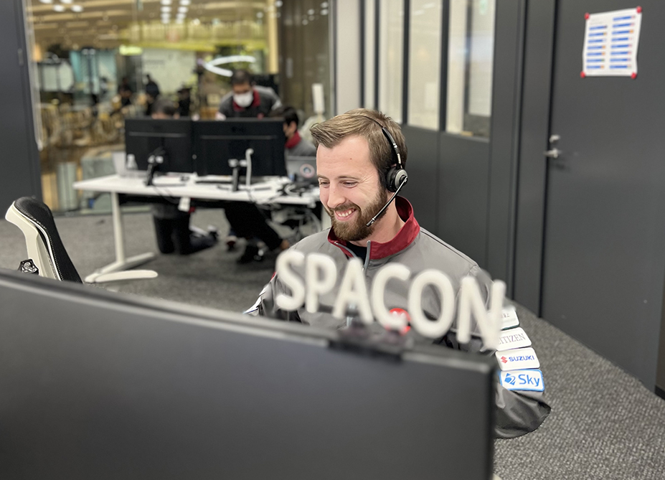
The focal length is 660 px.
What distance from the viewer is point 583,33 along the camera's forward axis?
315 centimetres

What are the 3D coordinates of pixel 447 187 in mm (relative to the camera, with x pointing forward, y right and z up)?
(4624, 807, 368)

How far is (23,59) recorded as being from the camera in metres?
6.16

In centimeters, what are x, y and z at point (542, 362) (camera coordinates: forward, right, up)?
(310, 99, -58)

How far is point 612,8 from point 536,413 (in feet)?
8.07

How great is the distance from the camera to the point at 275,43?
6779mm

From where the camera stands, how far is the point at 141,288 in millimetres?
4389

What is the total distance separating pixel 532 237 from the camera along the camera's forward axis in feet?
12.0

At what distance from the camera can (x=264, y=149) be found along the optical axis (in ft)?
13.4

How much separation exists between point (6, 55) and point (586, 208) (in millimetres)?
5396

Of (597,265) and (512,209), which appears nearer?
(597,265)

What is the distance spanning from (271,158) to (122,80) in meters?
3.12

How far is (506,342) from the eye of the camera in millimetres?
1071

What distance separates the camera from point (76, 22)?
20.5 feet

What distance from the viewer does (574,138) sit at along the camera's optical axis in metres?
3.27

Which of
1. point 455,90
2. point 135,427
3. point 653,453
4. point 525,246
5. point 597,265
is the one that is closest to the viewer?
point 135,427

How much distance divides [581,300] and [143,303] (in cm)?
305

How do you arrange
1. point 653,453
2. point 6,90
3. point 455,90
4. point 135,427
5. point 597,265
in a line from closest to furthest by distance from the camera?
point 135,427
point 653,453
point 597,265
point 455,90
point 6,90

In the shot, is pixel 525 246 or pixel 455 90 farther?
pixel 455 90

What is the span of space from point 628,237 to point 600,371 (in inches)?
24.5

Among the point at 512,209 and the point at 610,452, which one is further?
the point at 512,209

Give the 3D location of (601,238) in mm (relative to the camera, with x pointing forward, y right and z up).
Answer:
(3099, 1269, 7)

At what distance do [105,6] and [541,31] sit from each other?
14.7 feet
